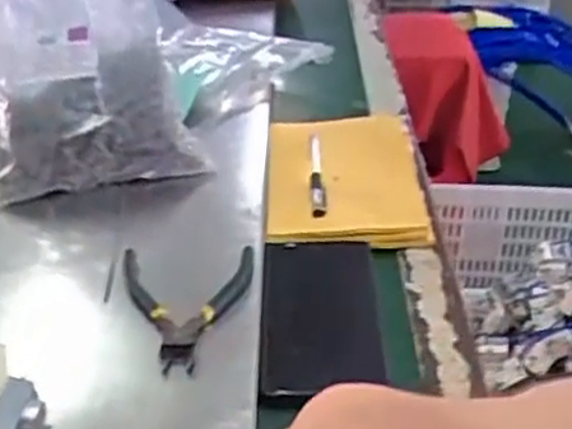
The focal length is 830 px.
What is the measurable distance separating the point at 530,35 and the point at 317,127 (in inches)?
80.22

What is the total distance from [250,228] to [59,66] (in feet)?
0.66

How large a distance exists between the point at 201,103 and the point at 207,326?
0.36 m

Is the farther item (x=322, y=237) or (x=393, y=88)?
(x=393, y=88)

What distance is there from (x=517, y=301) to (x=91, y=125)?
0.72 m

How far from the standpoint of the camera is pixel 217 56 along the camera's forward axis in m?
0.95

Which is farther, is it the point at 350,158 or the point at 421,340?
the point at 350,158

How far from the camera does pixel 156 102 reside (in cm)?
68.9

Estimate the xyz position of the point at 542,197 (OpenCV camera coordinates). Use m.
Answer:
(0.544, -0.035, 1.751)

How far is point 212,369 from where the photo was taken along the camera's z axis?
0.49 meters

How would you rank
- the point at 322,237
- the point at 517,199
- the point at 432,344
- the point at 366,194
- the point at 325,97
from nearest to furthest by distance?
the point at 432,344 → the point at 322,237 → the point at 366,194 → the point at 325,97 → the point at 517,199

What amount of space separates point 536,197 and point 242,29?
0.99 metres

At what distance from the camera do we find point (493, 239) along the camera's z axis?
1.79 metres

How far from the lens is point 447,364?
1.728 feet

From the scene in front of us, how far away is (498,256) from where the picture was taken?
1819mm

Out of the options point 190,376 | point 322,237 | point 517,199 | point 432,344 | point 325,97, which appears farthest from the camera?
point 517,199

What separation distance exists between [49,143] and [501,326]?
0.74 meters

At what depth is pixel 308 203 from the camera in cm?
69.5

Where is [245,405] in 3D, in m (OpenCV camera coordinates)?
(-0.023, 0.107, 0.465)

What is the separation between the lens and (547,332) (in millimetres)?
1095

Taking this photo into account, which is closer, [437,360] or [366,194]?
[437,360]

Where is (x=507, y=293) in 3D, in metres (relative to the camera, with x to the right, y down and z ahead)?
(0.315, 0.112, 1.168)

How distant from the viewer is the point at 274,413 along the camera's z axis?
496mm
